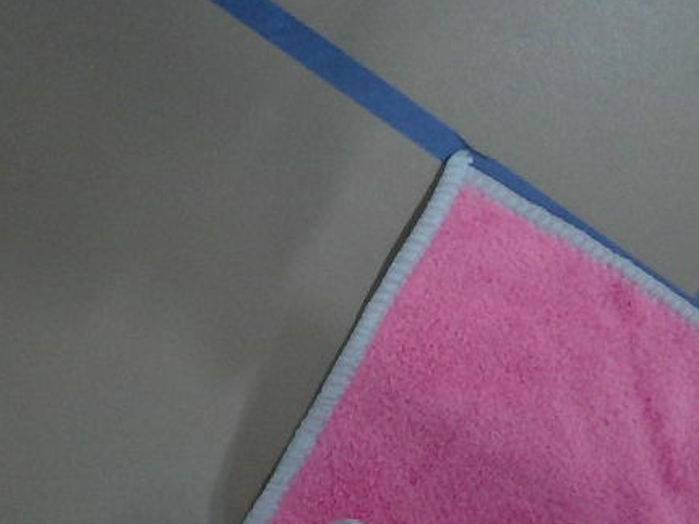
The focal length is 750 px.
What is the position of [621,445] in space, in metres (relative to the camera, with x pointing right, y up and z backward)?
(0.088, -0.059, -0.253)

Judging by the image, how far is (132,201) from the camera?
8.28 inches

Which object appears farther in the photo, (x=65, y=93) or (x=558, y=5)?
(x=558, y=5)

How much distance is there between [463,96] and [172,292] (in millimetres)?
106

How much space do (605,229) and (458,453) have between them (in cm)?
8.6

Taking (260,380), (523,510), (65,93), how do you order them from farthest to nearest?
(523,510), (260,380), (65,93)

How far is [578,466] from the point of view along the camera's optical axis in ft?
0.823

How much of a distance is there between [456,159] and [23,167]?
4.99 inches

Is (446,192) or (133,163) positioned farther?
(446,192)

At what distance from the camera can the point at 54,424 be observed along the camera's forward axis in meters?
0.210

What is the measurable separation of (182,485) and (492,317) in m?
0.107

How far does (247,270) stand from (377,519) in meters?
0.086

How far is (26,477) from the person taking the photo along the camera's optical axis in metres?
0.210

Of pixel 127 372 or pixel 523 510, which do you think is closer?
pixel 127 372

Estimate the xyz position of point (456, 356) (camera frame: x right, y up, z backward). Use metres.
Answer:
(0.033, -0.029, -0.238)

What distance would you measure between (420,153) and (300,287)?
2.16 inches

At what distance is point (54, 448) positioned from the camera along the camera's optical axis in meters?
0.211

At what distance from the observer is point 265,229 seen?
220mm

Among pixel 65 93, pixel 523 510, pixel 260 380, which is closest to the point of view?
pixel 65 93

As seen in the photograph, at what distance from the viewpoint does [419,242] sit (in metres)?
0.231

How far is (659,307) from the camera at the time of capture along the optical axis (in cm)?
25.3

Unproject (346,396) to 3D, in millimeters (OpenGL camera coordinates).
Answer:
(-1, -41, -230)

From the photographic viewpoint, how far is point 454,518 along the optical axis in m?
0.240
